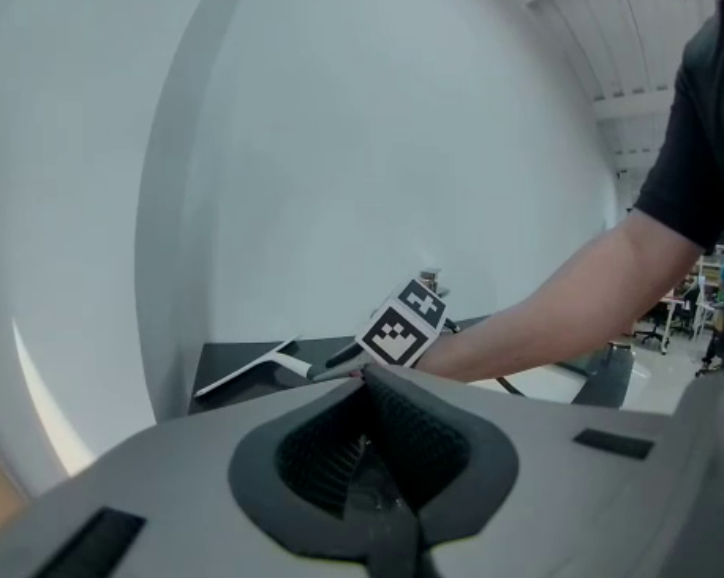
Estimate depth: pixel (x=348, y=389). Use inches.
about 3.9 in

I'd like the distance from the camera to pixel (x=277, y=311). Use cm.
about 46.5 cm

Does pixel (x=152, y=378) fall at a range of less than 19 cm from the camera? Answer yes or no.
no

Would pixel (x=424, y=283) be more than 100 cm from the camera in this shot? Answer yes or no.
no

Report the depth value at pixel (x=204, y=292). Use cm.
about 38.7 cm

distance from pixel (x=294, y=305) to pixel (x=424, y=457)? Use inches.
about 17.1 in

